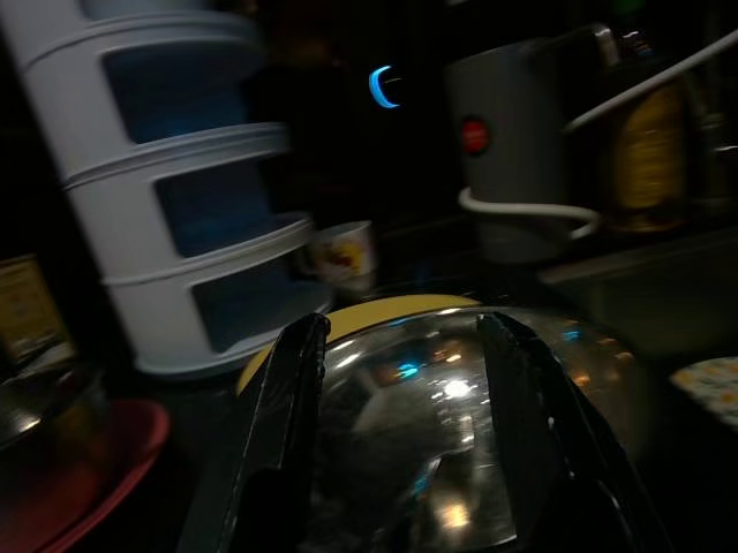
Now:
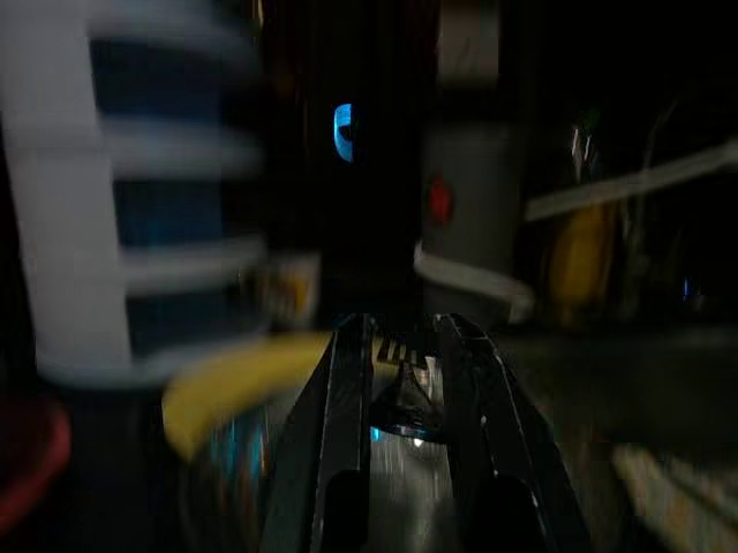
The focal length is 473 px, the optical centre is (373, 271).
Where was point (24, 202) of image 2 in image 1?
[91, 232]
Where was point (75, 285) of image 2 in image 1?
[149, 295]
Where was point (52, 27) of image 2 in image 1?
[68, 70]
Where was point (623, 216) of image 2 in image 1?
[690, 96]
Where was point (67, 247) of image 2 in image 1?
[133, 263]
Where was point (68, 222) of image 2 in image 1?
[128, 242]
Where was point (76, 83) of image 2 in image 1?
[100, 115]
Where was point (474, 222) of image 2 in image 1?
[513, 147]
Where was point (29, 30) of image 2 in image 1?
[52, 79]
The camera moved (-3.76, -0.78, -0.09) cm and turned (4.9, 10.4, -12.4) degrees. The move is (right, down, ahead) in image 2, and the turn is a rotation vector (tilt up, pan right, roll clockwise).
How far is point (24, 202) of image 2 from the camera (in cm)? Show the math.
Match in image 1: (91, 232)
Lens distortion: small
Without the rotation = (91, 232) rotated by (-4.9, -10.4, 12.4) degrees = (-23, 193)
Shift in x = -23 - 24 = -47 px
Pixels from centre = -23 - 373 = -396 px
Depth = (focal length * move right - pixels from centre * move ahead) / shift = (473 * (-3.76) - (-396) * (-0.09)) / (-47) = (-1778.48 - 35.64) / (-47) = -1814.12 / (-47) = 38.6 cm
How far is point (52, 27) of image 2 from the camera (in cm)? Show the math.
Match in image 1: (68, 70)
Lens distortion: small
Without the rotation = (68, 70) rotated by (-4.9, -10.4, 12.4) degrees = (1, 17)
Shift in x = 1 - 52 = -51 px
Pixels from centre = 1 - 373 = -372 px
Depth = (focal length * move right - pixels from centre * move ahead) / shift = (473 * (-3.76) - (-372) * (-0.09)) / (-51) = (-1778.48 - 33.48) / (-51) = -1811.96 / (-51) = 35.5 cm
